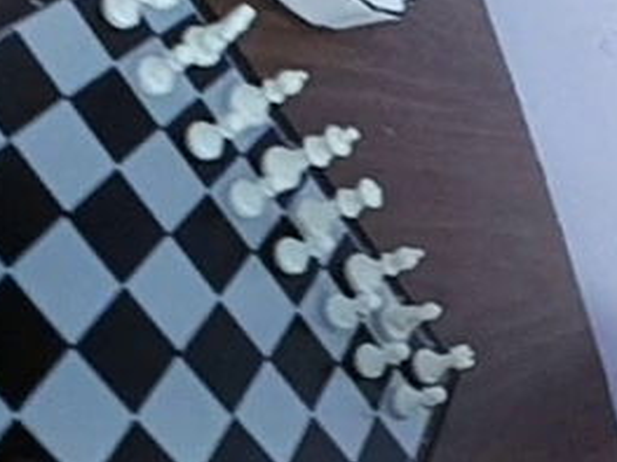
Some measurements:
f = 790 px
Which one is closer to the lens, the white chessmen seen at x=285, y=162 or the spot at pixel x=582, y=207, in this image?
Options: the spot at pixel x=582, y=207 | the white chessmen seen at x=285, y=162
the white chessmen seen at x=285, y=162
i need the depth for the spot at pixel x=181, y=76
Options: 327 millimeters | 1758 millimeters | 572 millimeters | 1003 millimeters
327 millimeters
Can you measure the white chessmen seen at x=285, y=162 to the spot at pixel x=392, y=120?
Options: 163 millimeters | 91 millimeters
163 millimeters
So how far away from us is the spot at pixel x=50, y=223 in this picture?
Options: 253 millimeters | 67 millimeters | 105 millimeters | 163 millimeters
253 millimeters
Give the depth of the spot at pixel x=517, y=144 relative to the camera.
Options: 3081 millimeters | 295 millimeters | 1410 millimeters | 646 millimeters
646 millimeters
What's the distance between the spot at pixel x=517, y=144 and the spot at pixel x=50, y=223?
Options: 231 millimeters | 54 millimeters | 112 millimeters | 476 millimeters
476 millimeters
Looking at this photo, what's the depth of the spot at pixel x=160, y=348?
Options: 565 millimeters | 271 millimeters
271 millimeters
